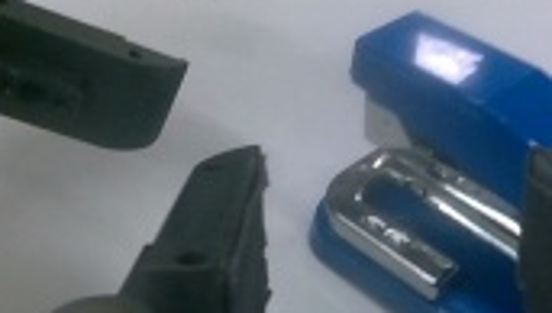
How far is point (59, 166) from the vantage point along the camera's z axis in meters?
0.24

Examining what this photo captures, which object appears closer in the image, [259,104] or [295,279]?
[295,279]

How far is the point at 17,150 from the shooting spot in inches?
9.81

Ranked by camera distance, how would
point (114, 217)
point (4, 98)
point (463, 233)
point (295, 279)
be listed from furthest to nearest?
point (114, 217) → point (295, 279) → point (463, 233) → point (4, 98)

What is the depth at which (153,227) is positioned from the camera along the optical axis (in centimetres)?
21.0

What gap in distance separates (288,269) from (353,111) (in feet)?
0.25

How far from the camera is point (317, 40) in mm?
292

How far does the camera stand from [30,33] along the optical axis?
14.0 centimetres

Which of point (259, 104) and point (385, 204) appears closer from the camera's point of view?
point (385, 204)

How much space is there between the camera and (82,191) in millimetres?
227

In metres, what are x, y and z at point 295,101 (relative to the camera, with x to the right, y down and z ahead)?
(0.008, -0.020, 0.256)

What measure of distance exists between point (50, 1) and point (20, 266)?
181 millimetres

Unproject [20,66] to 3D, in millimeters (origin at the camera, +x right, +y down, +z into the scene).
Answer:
(-49, -18, 140)

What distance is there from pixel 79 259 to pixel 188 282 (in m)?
0.14

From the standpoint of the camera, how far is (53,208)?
0.728 feet

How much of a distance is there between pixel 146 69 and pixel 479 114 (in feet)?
0.23

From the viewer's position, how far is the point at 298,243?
19.9 cm

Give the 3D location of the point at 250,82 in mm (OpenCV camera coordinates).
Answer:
(-9, -28, 270)

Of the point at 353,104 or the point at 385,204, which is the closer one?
the point at 385,204

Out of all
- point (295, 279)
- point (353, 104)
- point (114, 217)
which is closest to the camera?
point (295, 279)

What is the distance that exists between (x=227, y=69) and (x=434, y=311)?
0.15 meters

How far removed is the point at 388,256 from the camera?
17.1cm

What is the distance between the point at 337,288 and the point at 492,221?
45mm
